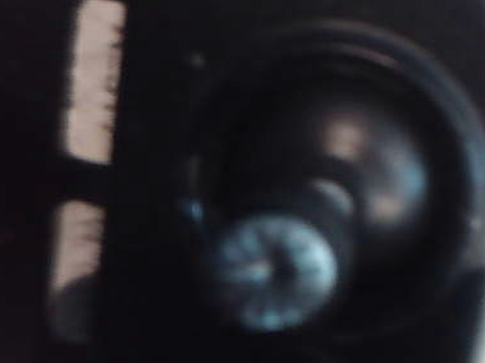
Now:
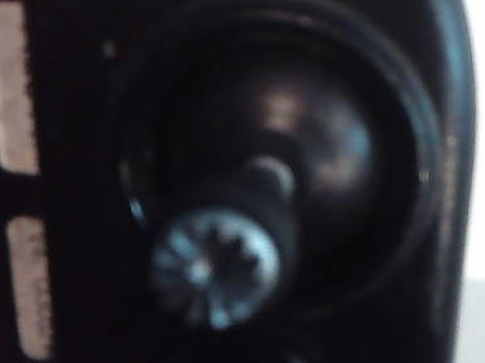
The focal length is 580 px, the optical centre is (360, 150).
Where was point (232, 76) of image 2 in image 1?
moved
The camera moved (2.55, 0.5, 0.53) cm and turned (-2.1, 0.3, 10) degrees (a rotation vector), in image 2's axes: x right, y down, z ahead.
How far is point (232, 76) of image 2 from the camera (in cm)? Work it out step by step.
Match in image 1: it moved, so can't triangulate
Depth ≈ 6.6 cm
